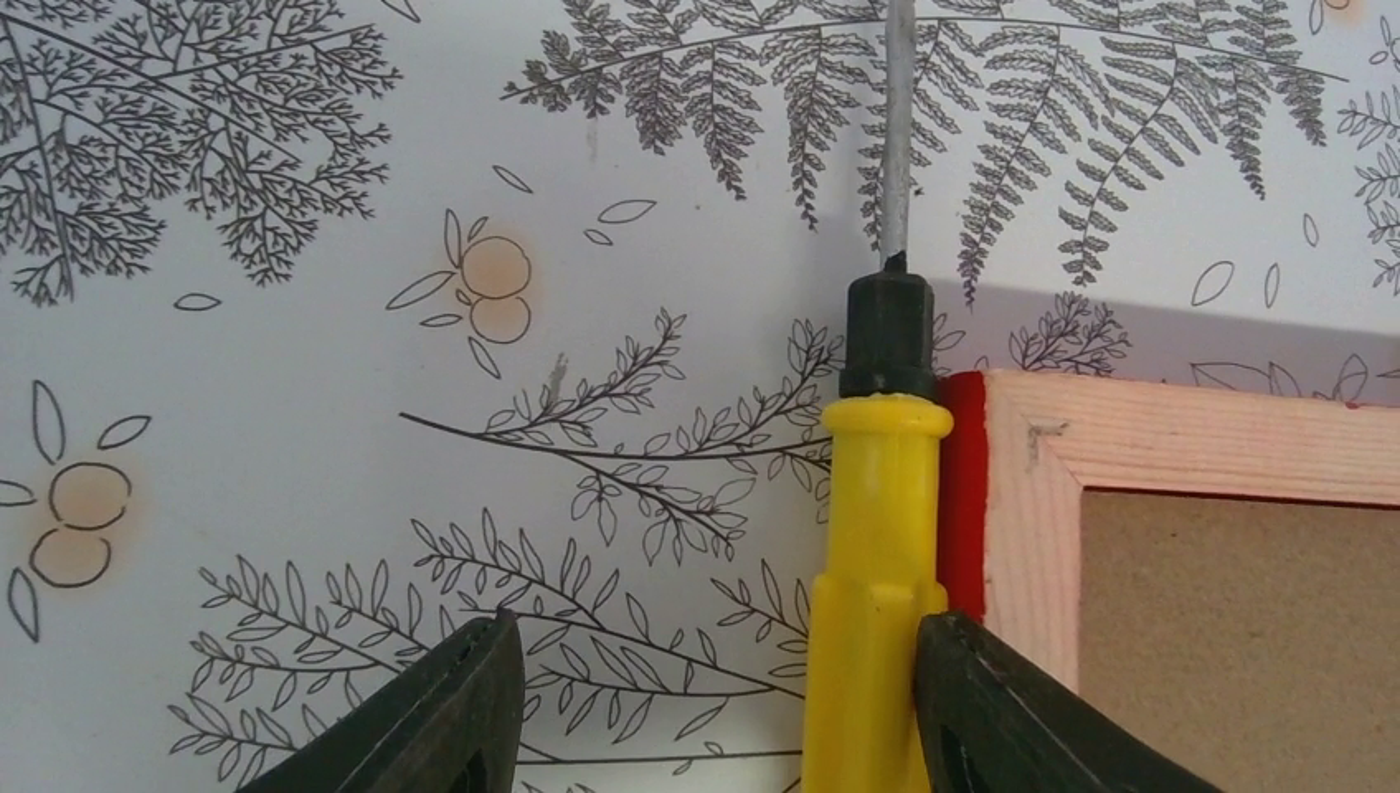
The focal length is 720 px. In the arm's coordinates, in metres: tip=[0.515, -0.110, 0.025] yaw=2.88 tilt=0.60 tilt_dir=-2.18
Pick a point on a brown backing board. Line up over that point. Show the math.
Brown backing board: pixel (1242, 590)
Going straight down, the gripper lands at: (699, 634)
Error right in the picture: about 0.085 m
Error up in the picture: about 0.005 m
Picture right, in the arm's axes = (cos(yaw), sin(yaw)) = (cos(2.88), sin(2.88)) = (-0.966, 0.259)
Picture up, in the arm's axes = (-sin(yaw), cos(yaw)) = (-0.259, -0.966)
Move = error right * picture right + error up * picture up = 0.085 * (-0.966, 0.259) + 0.005 * (-0.259, -0.966) = (-0.083, 0.017) m
Target = tip + move = (0.515, -0.110) + (-0.083, 0.017) = (0.432, -0.093) m
Distance to move = sqrt((-0.083)^2 + 0.017^2) = 0.085 m
Lined up to begin with (within 0.02 m)? 0.085 >= 0.02, so no
